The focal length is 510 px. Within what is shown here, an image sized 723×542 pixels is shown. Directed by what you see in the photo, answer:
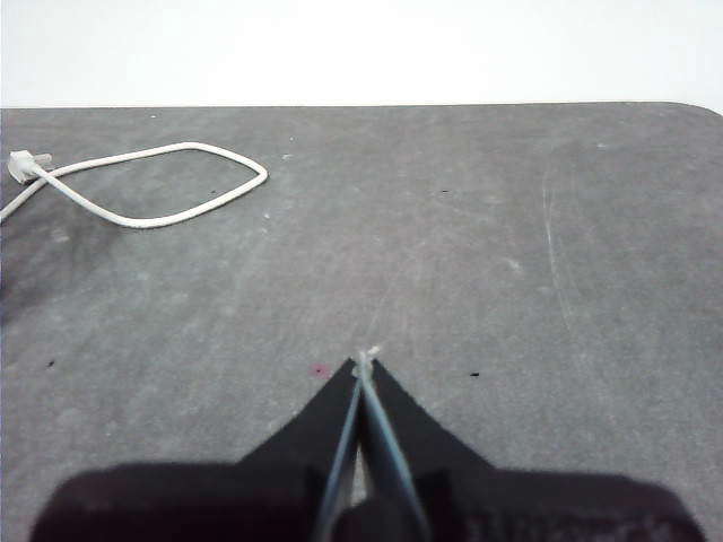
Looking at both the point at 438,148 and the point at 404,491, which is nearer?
the point at 404,491

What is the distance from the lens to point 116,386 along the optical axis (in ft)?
0.93

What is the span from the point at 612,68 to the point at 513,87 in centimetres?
13.0

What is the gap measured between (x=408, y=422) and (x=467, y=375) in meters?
0.20

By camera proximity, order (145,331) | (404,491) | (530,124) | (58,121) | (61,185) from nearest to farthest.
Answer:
1. (404,491)
2. (145,331)
3. (61,185)
4. (530,124)
5. (58,121)

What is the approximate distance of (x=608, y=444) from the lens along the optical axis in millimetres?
245

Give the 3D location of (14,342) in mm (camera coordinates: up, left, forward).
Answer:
(-45, 219, 314)

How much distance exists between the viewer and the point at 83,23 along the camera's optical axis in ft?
2.22

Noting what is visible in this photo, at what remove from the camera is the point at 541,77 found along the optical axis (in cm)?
69.4

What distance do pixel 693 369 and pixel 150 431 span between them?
0.29 m

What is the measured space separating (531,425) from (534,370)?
0.04m

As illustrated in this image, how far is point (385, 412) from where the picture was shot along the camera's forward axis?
0.10 meters

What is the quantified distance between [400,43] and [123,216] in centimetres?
42.5

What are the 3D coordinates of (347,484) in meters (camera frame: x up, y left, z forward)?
(-0.044, 0.005, 0.104)

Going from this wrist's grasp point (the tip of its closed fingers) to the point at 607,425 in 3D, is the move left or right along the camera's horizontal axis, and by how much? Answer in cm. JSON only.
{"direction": "right", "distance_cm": 11.8}

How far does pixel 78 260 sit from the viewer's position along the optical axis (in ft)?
1.28

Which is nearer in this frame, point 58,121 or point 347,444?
point 347,444

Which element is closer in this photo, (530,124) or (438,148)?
(438,148)

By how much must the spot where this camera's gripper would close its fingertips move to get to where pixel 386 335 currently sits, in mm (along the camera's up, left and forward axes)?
(-15, -10, 179)

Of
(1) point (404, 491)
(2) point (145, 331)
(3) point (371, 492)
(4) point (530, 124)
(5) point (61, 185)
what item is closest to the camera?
(1) point (404, 491)

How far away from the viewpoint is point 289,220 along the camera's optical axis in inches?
17.31

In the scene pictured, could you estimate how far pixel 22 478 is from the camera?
0.23 metres

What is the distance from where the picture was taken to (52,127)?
0.66 metres

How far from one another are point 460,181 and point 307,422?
17.15 inches

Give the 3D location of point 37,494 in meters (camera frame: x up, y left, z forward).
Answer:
(-0.101, 0.150, 0.229)

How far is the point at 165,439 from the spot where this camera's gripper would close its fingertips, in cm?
16.7

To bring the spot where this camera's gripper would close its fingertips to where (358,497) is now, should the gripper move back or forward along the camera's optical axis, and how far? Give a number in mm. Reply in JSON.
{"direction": "forward", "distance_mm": 87}
